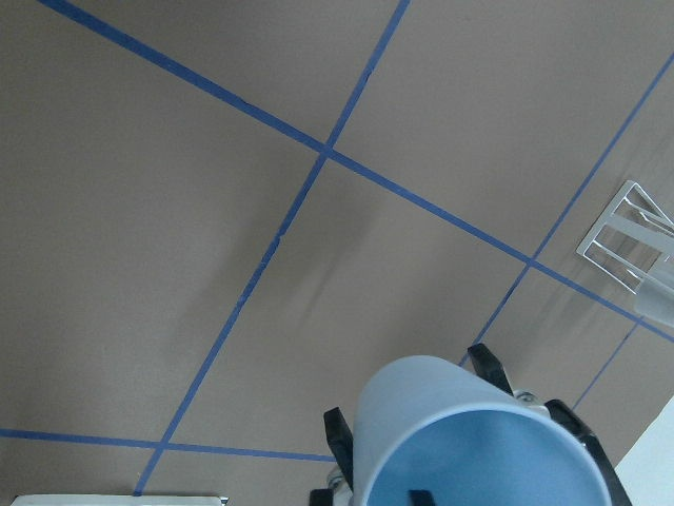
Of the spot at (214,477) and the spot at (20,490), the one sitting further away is the spot at (214,477).
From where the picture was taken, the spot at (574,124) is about 64 cm away.
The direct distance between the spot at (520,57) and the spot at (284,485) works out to 64 cm.
